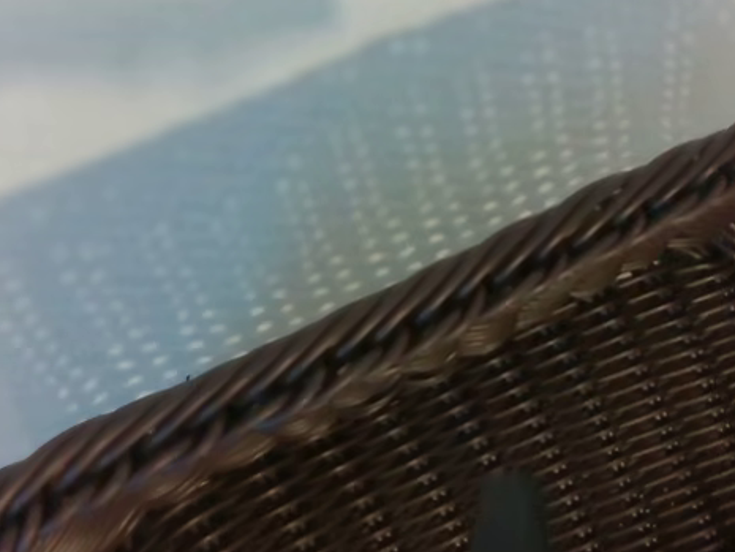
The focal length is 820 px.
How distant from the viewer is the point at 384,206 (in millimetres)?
319

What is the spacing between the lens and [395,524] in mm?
309

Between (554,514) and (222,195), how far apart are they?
0.178 m

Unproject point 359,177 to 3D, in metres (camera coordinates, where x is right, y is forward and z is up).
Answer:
(-0.003, 0.317, 0.038)

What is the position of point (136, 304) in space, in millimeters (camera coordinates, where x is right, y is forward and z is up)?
(-85, 309, -10)

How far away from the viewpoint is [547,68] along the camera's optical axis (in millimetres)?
325

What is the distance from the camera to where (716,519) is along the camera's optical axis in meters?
0.329

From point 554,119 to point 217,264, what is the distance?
0.145 metres

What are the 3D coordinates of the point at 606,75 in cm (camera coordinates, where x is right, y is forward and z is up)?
(9.8, 32.8, 8.2)

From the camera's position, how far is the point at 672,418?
0.325 m

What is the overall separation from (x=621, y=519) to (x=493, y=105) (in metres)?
0.172

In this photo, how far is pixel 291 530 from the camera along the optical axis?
0.304 m

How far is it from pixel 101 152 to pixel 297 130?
72 millimetres

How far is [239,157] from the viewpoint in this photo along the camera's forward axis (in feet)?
1.019

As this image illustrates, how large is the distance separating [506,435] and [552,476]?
0.99 inches

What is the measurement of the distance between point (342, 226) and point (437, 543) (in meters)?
0.125

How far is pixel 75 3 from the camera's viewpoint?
302 millimetres

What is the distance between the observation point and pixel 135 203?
1.008 feet
